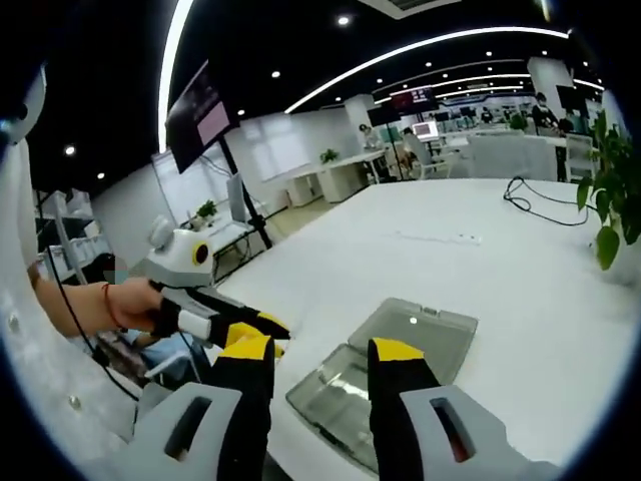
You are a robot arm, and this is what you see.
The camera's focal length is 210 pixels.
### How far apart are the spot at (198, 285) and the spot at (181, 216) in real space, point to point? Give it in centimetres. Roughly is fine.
approximately 498 centimetres

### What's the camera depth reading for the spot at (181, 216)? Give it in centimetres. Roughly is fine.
approximately 409 centimetres

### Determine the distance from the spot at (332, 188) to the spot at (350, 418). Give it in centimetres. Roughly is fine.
approximately 404 centimetres

